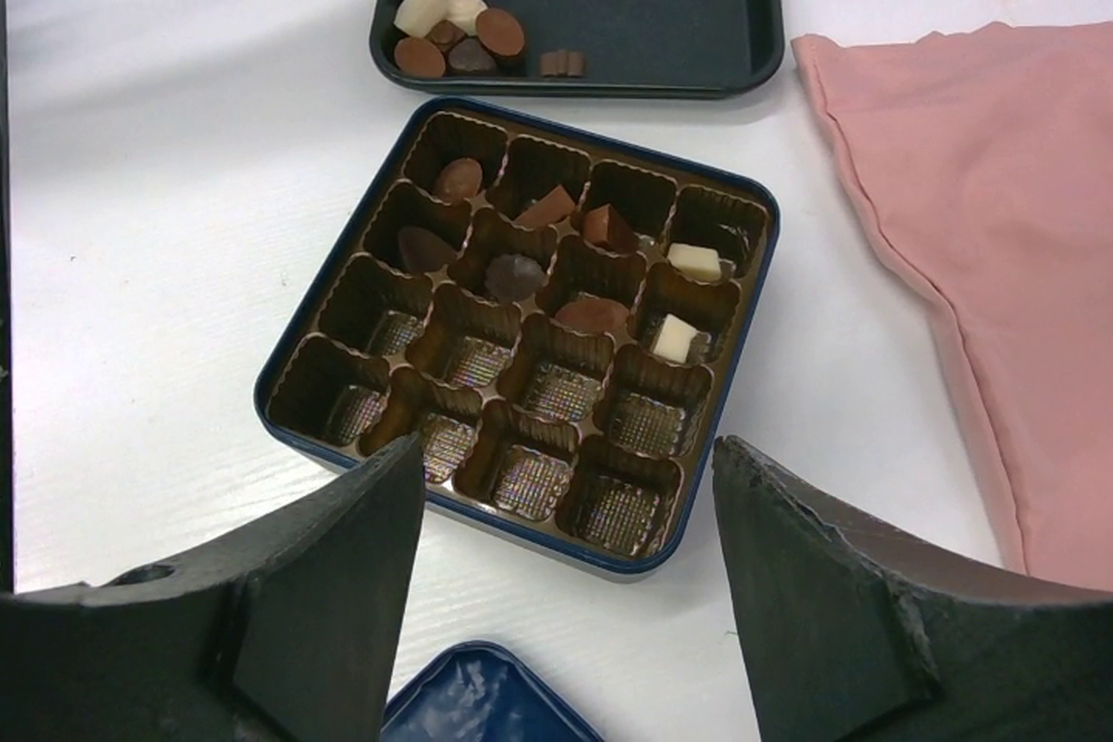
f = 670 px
Input: Which of the two, the chocolate at (515, 274) or the tray at (565, 424), is further from the camera?
Output: The chocolate
Input: Tell me the width of the tray at (565, 424) in the real world.
Output: 0.181 metres
